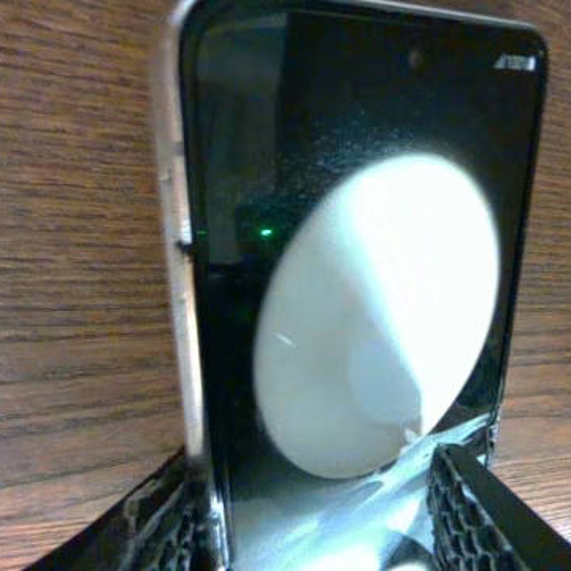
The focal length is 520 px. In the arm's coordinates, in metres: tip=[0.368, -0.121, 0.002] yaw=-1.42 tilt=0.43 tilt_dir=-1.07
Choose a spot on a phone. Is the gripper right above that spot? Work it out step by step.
Phone: at (348, 110)
Where the gripper would land: (325, 458)
Error right in the picture ≈ 0.004 m
Error up in the picture ≈ 0.062 m
Picture right, in the arm's axes = (cos(yaw), sin(yaw)) = (cos(-1.42), sin(-1.42)) = (0.150, -0.989)
Picture up, in the arm's axes = (-sin(yaw), cos(yaw)) = (0.989, 0.150)
Move = error right * picture right + error up * picture up = 0.004 * (0.150, -0.989) + 0.062 * (0.989, 0.150) = (0.062, 0.005) m
Goal = tip + move = (0.368, -0.121) + (0.062, 0.005) = (0.430, -0.116) m
Length of the move = sqrt(0.062^2 + 0.005^2) = 0.062 m
Lined up (within 0.02 m)? 0.062 >= 0.02, so no
